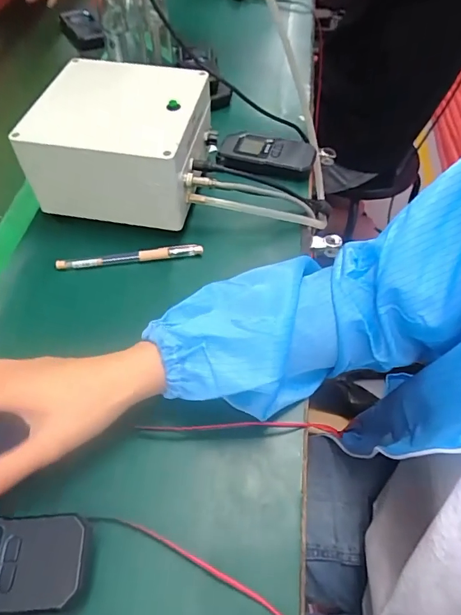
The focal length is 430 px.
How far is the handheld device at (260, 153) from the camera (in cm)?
53.9
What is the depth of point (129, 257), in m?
0.444
